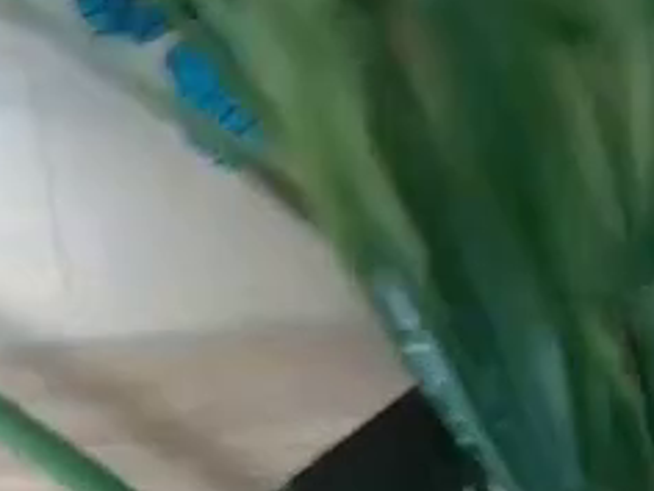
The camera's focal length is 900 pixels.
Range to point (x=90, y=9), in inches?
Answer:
about 4.0 inches
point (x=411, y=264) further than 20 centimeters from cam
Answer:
no
